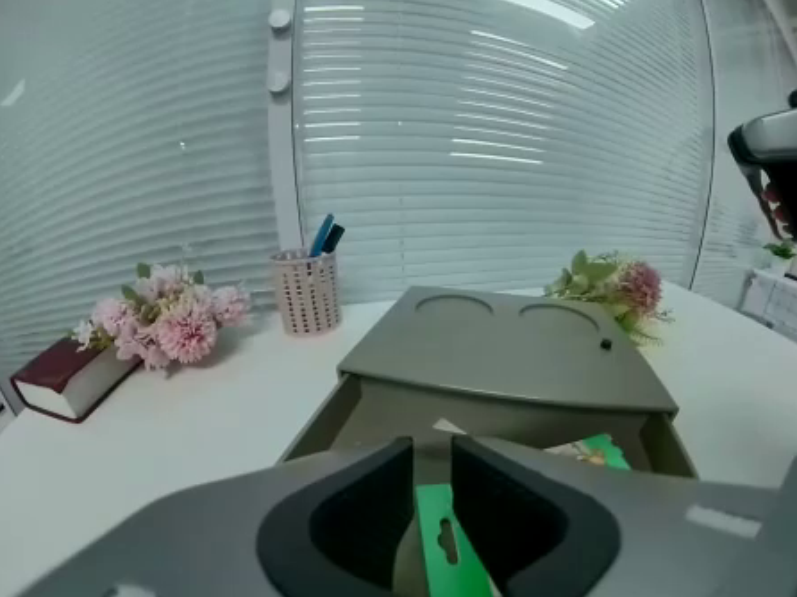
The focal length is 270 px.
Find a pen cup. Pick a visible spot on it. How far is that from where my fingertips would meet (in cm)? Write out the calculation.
Where the fingertips would meet: pixel (456, 430), depth ≈ 11.0 cm
Pen cup: pixel (304, 295), depth ≈ 29.0 cm
Forward = object depth − fingertip depth = 29.0 − 11.0 = 18.0 cm
Right of the fingertips ≈ -16.1 cm
Down from the fingertips ≈ -6.7 cm
Distance = √(forward² + right² + down²) = √(18.0² + (-16.1)² + (-6.7)²) = 25.1 cm
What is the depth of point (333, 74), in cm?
30.0
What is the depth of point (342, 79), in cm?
30.8
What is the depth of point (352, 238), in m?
0.41
